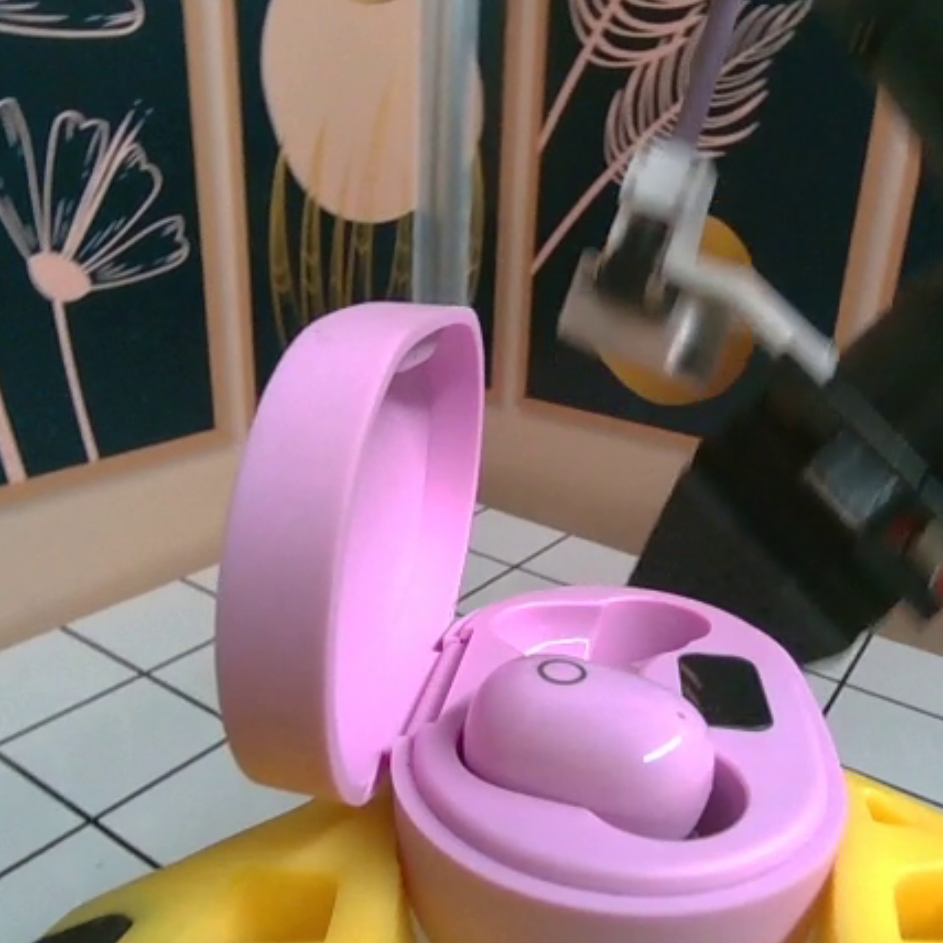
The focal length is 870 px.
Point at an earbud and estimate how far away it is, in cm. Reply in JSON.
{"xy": [600, 739], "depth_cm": 6.7}
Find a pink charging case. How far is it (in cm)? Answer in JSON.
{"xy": [580, 922], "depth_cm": 5.9}
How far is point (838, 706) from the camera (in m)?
0.629
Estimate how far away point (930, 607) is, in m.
0.195
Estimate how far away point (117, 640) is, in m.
0.623
